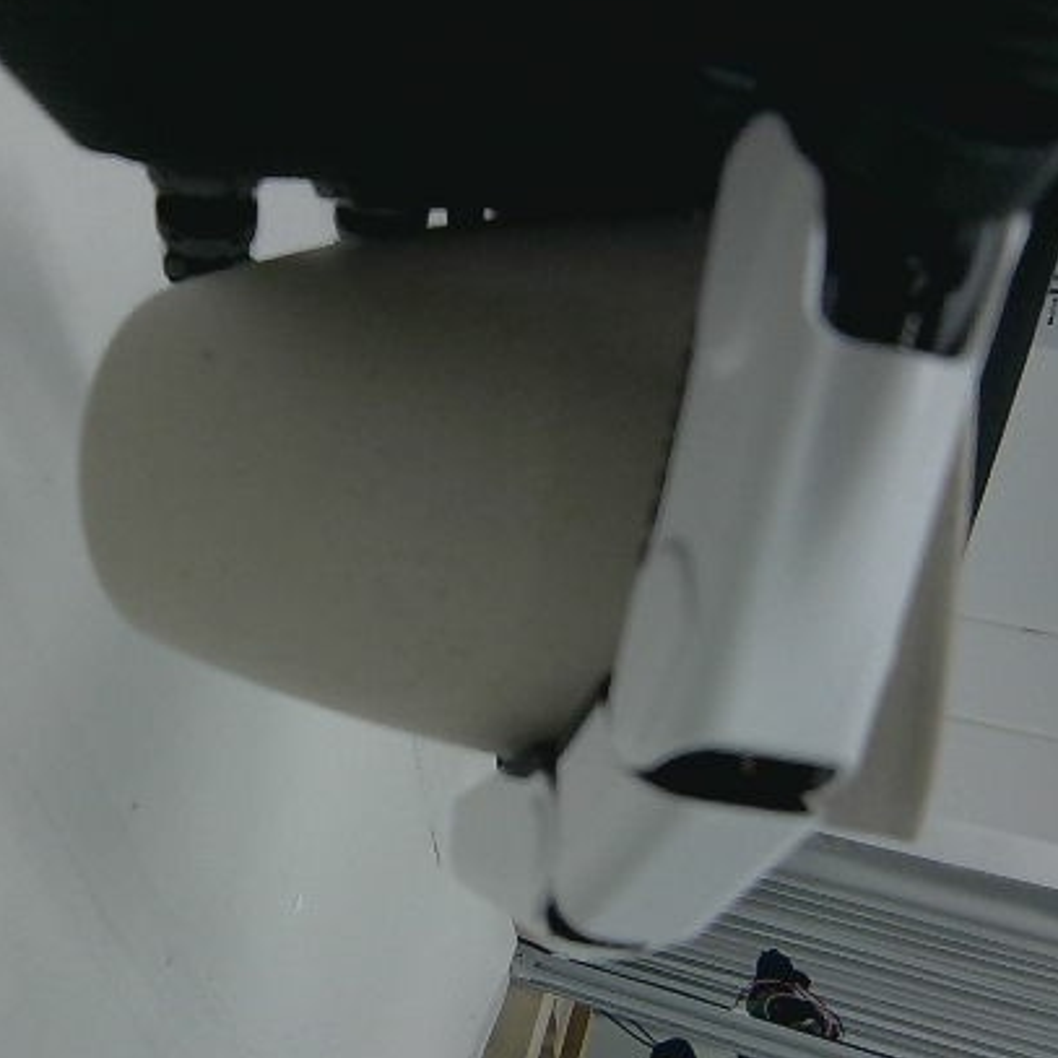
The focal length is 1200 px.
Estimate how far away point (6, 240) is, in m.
0.32
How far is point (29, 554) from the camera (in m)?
0.35
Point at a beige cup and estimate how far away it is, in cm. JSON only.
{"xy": [375, 508], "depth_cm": 11.9}
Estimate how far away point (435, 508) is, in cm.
11.6
